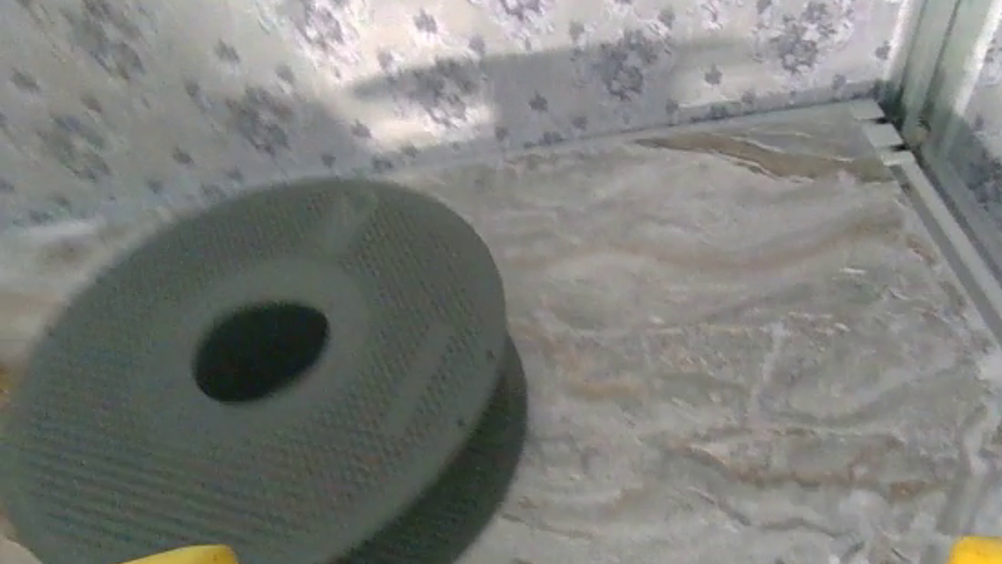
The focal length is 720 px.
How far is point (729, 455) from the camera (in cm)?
31.1
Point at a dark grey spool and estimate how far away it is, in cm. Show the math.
Position in the image: (254, 371)
Opposite edges: (57, 320), (509, 476)
Apparent size = sqrt((509 - 57)^2 + (476 - 320)^2) = 478 px
Real size: about 20.3 cm
Depth = focal length * real size / apparent size = 720 * 20.3 / 478 = 30.6 cm
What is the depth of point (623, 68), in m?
0.454
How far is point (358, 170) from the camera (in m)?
0.480
